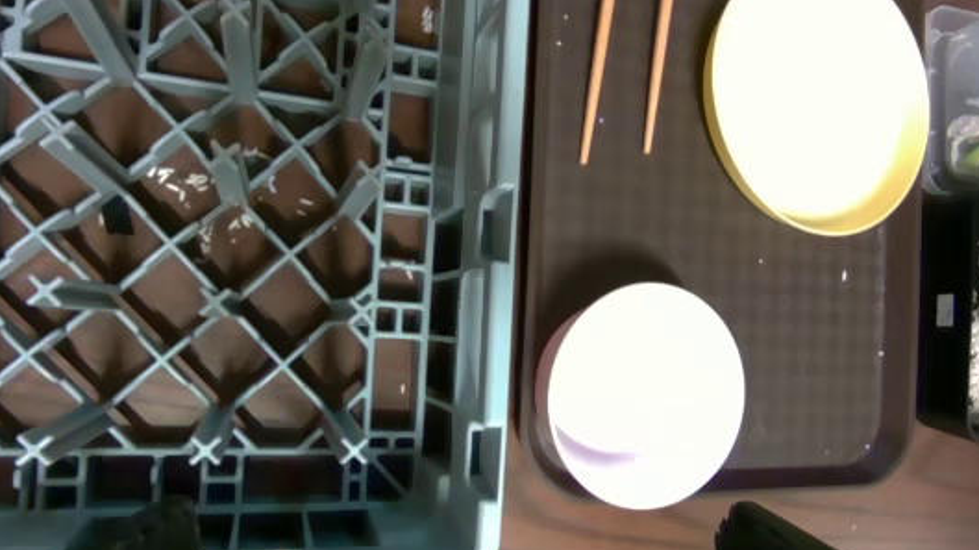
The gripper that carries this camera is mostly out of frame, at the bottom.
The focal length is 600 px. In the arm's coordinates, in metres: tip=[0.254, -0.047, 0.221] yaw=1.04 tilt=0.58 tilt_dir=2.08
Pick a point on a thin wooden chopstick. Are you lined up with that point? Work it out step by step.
Thin wooden chopstick: pixel (607, 13)
Going straight down, the gripper lands at: (322, 399)
Offset right in the picture ≈ 0.163 m
Offset up in the picture ≈ 0.228 m
Picture right, in the arm's axes = (cos(yaw), sin(yaw)) = (cos(1.04), sin(1.04)) = (0.506, 0.862)
Picture up, in the arm's axes = (-sin(yaw), cos(yaw)) = (-0.862, 0.506)
Move = offset right × picture right + offset up × picture up = 0.163 × (0.506, 0.862) + 0.228 × (-0.862, 0.506) = (-0.114, 0.256) m
New position = tip + move = (0.254, -0.047) + (-0.114, 0.256) = (0.140, 0.209) m
Distance to move = √((-0.114)² + 0.256²) = 0.280 m
Lined up (within 0.02 m)? 0.280 ≥ 0.02, so no
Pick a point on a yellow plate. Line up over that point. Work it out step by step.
Yellow plate: pixel (817, 93)
Going straight down, the gripper lands at: (322, 399)
Offset right in the picture ≈ 0.327 m
Offset up in the picture ≈ 0.203 m
Picture right, in the arm's axes = (cos(yaw), sin(yaw)) = (cos(1.04), sin(1.04)) = (0.506, 0.862)
Picture up, in the arm's axes = (-sin(yaw), cos(yaw)) = (-0.862, 0.506)
Move = offset right × picture right + offset up × picture up = 0.327 × (0.506, 0.862) + 0.203 × (-0.862, 0.506) = (-0.010, 0.385) m
New position = tip + move = (0.254, -0.047) + (-0.010, 0.385) = (0.244, 0.338) m
Distance to move = √((-0.010)² + 0.385²) = 0.385 m
Lined up before moving (within 0.02 m)? 0.385 ≥ 0.02, so no
